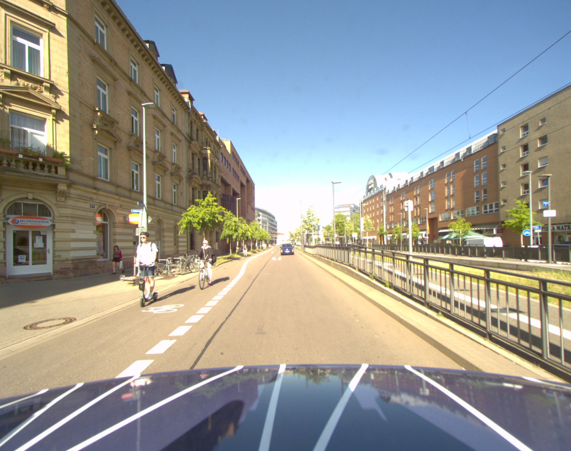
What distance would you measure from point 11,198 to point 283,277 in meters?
12.2

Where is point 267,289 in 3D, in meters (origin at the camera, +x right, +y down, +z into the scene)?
(-0.67, 2.38, 8.73)

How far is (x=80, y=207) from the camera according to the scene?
12257mm

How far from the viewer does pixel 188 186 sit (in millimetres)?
25875

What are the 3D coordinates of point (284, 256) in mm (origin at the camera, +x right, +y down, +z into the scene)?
(-108, 3834, 29008)

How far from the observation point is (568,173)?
29.6m

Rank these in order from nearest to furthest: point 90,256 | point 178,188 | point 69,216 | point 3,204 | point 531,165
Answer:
point 3,204 < point 69,216 < point 90,256 < point 178,188 < point 531,165

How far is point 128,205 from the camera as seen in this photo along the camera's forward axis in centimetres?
1592

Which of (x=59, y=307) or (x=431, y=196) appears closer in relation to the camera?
(x=59, y=307)

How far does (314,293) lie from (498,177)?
47228mm

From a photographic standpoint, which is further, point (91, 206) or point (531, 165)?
point (531, 165)

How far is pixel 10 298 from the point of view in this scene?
26.1ft

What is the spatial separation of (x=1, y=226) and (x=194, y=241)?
1771 cm

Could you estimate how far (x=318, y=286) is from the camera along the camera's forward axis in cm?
887

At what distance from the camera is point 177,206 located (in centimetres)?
2284

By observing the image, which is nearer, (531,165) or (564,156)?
(564,156)

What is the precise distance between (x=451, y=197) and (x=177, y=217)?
173 feet

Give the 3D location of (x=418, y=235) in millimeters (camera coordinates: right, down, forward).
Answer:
(28390, 2264, 52095)

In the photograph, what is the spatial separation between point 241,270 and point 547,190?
40.4 meters

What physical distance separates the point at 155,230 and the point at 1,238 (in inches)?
360

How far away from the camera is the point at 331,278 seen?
35.4ft

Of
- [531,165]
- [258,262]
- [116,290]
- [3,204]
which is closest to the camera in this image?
[116,290]

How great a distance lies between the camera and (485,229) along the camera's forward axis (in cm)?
4136
